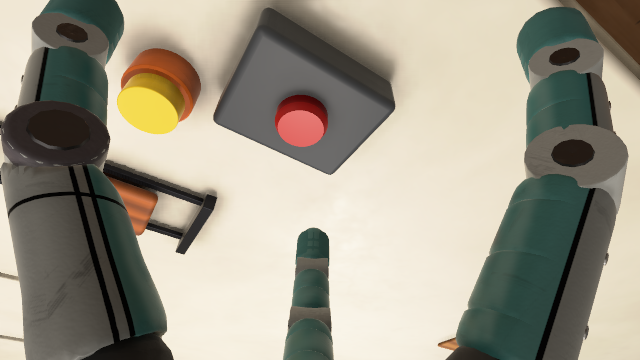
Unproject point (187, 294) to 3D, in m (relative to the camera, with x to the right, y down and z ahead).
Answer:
(-0.298, 0.257, 0.771)

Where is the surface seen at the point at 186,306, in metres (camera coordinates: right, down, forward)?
(-0.319, 0.303, 0.821)

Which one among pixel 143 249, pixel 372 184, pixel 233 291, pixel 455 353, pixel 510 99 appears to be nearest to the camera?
pixel 455 353

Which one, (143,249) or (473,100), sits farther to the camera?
(143,249)

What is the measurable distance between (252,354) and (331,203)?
0.805 metres

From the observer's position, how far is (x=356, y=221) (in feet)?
1.812

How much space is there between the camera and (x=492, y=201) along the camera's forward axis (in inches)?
19.99

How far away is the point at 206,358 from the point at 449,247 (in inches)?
36.70

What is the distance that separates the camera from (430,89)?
0.372m

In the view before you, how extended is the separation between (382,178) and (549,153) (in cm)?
41.7

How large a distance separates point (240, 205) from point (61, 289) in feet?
1.609

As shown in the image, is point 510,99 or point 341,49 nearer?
point 341,49

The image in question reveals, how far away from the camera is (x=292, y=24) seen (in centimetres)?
31.0

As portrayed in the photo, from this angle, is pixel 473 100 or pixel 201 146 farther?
pixel 201 146

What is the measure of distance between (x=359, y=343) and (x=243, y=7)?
3.088 feet

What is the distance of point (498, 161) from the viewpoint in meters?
0.448

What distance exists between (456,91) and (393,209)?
0.697 feet

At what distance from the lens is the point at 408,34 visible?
328mm

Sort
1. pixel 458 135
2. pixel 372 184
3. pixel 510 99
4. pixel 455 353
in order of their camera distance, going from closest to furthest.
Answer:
pixel 455 353, pixel 510 99, pixel 458 135, pixel 372 184

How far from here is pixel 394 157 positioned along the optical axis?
0.447 metres

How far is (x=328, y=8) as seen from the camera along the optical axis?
31.2cm

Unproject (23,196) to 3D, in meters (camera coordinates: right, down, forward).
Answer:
(-0.045, 0.003, 0.053)

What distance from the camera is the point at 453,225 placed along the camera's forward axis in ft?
1.819
